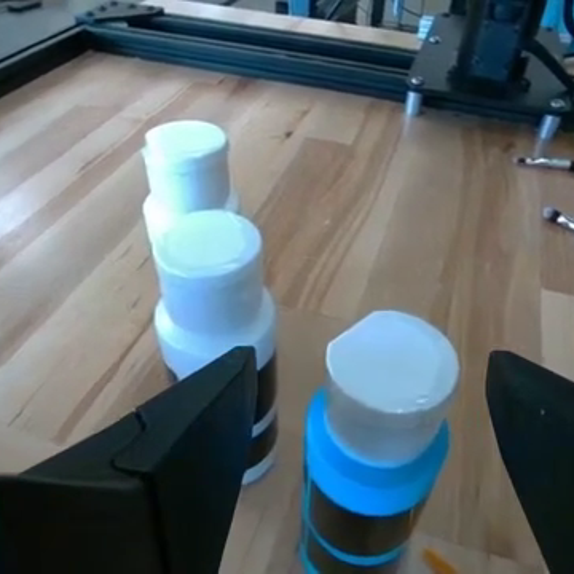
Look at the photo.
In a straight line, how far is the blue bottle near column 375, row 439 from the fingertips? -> 1.3 cm
